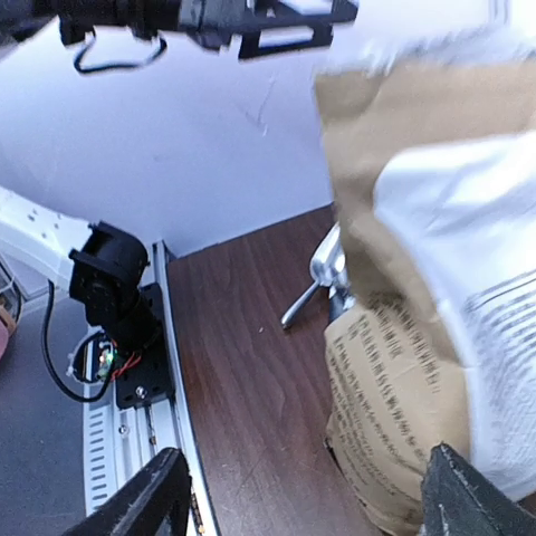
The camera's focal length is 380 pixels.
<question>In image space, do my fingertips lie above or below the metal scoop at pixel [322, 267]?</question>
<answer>Below</answer>
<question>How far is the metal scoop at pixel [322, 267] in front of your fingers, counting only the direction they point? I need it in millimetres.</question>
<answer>Approximately 339 mm</answer>
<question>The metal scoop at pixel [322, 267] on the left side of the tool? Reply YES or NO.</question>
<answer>NO</answer>
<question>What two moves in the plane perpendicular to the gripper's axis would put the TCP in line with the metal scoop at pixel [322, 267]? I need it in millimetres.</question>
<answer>Right by 24 mm, down by 91 mm</answer>
